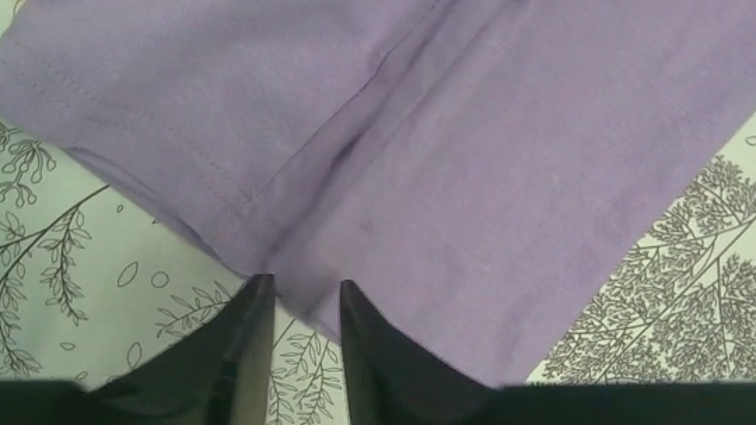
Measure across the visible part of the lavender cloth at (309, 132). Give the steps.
True size ≈ 23.6 cm
Edge pixels: (32, 132), (732, 132)
Apparent size = 732 - 32 = 700 px
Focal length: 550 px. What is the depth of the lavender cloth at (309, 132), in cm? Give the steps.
Distance = focal length · true size / apparent size = 550 · 23.6 / 700 = 18.5 cm
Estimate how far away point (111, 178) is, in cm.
18.1
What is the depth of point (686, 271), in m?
0.210
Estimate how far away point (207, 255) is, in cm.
19.5
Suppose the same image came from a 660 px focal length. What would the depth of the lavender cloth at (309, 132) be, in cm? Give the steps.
Distance = focal length · true size / apparent size = 660 · 23.6 / 700 = 22.3 cm
